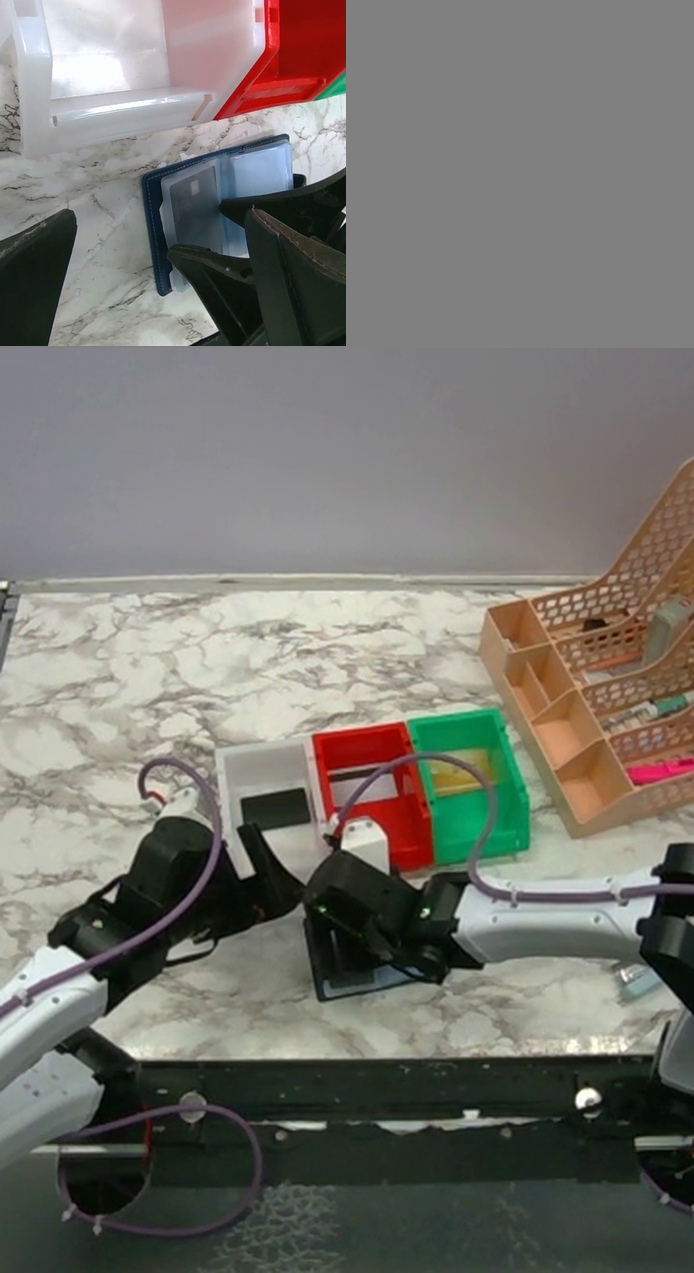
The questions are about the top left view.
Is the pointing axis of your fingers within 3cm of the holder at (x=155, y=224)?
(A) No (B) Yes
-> A
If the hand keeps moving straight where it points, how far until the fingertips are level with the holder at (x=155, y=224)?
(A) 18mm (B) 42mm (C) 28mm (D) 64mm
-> B
